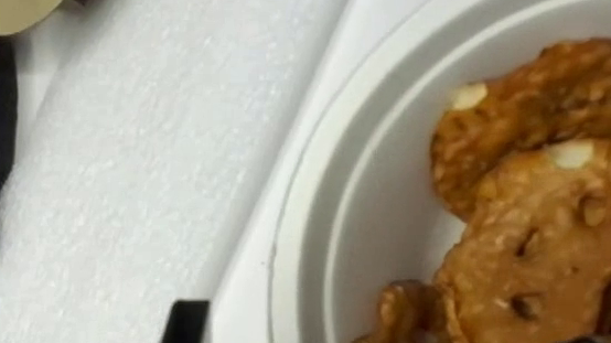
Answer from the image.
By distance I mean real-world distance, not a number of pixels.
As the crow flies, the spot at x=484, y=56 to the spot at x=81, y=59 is 186 mm.
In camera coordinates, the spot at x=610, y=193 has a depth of 193 mm.
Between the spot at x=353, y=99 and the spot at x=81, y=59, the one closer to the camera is the spot at x=353, y=99.
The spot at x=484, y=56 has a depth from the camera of 205 mm.
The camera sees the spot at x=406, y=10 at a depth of 275 mm.
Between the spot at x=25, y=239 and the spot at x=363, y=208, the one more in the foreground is the spot at x=363, y=208.
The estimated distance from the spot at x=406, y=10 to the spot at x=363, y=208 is 92 mm.
